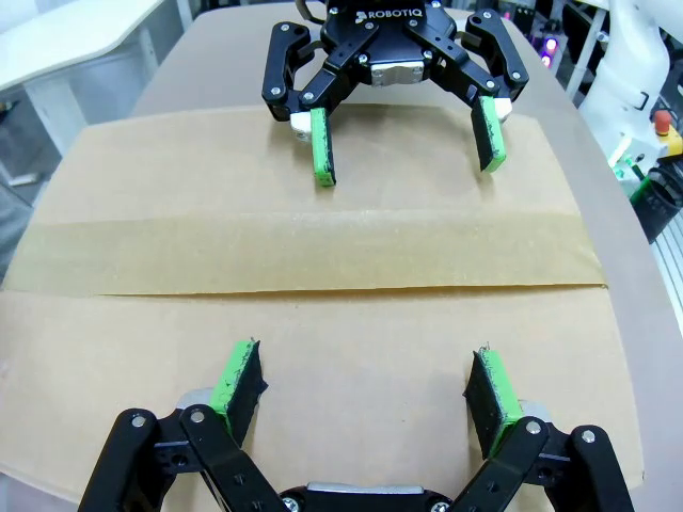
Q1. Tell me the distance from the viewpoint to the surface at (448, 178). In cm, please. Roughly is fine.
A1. Its depth is about 20 centimeters.

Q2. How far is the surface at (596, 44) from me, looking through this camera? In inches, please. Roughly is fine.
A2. It's about 52 inches away.

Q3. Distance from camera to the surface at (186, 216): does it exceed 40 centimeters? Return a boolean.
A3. false

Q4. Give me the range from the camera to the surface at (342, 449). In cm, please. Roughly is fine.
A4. Roughly 12 centimeters from the viewpoint.

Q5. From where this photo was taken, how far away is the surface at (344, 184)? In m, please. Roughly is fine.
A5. That's 0.20 meters.

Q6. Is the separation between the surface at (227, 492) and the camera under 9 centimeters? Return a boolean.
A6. true

